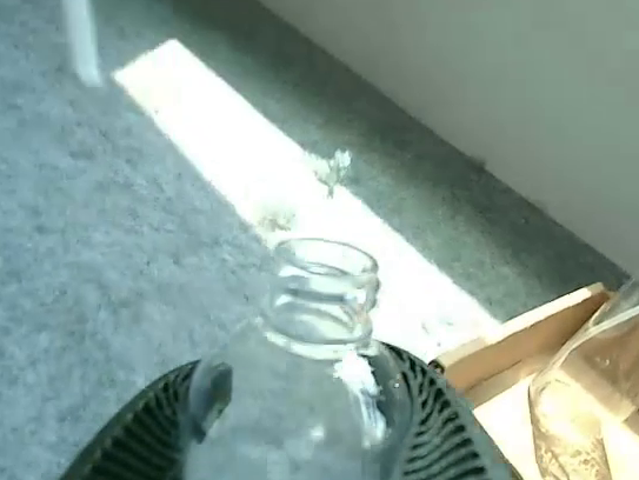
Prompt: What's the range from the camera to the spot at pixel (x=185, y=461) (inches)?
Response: Looks like 3.6 in.

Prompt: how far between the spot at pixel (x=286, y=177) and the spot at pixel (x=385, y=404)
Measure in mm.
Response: ~265 mm

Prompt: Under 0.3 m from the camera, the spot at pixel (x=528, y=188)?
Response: no

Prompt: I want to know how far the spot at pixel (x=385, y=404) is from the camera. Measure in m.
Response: The camera is 0.105 m from the spot at pixel (x=385, y=404).

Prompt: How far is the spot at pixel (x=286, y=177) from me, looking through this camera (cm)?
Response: The spot at pixel (x=286, y=177) sits about 35.7 cm away.

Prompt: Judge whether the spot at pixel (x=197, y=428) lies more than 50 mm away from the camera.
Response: yes

